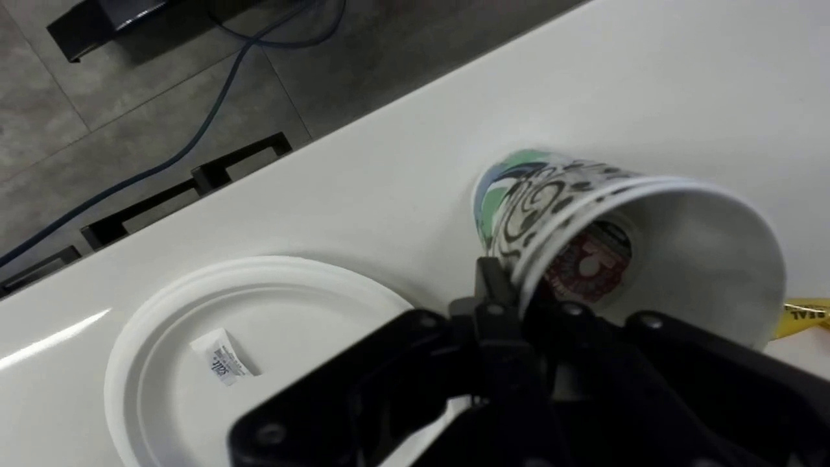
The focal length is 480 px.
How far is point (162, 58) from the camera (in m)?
1.09
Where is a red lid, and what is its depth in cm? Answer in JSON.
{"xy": [590, 259], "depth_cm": 23.0}
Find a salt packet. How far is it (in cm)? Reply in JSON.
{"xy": [221, 357], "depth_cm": 30.4}
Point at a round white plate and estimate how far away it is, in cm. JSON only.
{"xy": [124, 383], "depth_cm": 29.0}
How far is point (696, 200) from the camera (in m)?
0.19
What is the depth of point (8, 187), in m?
1.20
